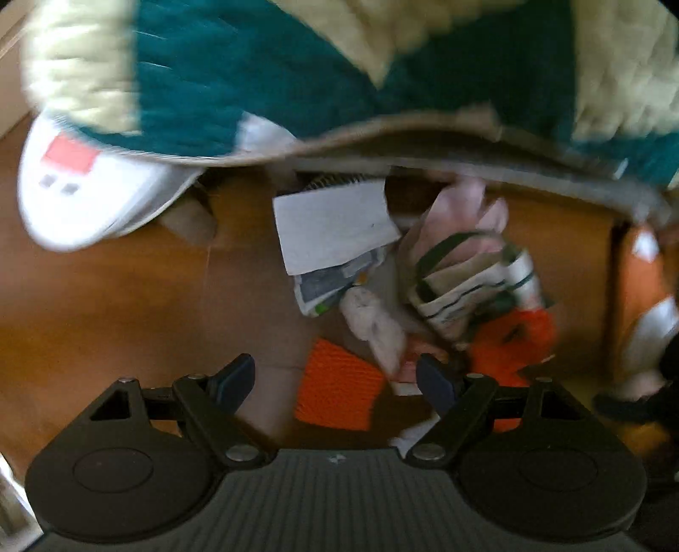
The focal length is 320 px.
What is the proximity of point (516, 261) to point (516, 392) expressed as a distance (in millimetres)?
191

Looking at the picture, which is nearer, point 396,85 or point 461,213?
point 396,85

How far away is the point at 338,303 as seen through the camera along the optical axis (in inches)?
13.85

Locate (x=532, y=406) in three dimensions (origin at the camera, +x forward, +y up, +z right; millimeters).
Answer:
(71, -34, 54)

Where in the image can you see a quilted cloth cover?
[255, 77]

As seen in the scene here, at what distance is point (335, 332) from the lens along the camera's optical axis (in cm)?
36.8

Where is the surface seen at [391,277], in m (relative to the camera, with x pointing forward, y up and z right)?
(0.367, 0.007, 0.064)

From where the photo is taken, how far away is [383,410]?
362 millimetres

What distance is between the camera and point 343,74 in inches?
4.99

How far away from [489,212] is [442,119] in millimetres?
187

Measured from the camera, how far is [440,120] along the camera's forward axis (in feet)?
0.528

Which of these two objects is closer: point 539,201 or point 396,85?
point 396,85

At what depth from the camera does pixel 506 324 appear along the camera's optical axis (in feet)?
0.916

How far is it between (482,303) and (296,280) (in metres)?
0.194

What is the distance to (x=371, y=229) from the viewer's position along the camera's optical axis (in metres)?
0.350

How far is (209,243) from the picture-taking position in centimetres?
37.8

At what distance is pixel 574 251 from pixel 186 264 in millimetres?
544

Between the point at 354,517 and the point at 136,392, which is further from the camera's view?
the point at 136,392
